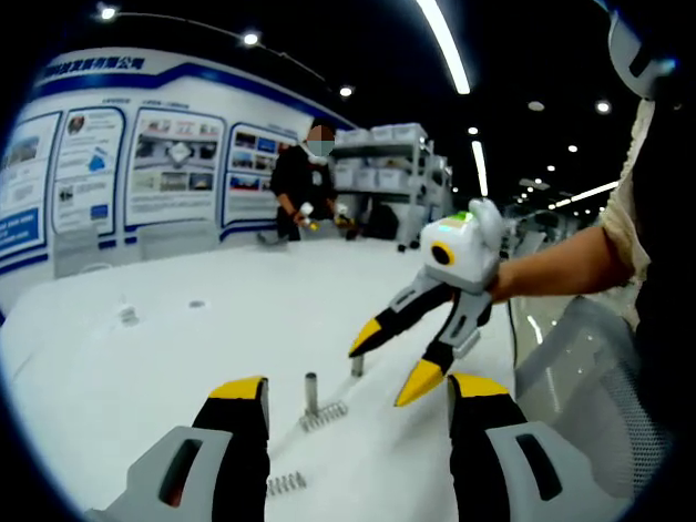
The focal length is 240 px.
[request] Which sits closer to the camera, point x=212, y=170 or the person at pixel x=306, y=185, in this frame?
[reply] person at pixel x=306, y=185
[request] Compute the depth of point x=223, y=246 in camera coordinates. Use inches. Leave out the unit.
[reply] 84.9
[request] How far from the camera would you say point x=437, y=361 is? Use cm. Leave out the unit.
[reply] 17.5
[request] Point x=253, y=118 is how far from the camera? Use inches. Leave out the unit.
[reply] 80.3
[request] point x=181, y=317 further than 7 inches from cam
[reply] yep
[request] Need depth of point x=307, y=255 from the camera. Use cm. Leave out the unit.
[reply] 105.1
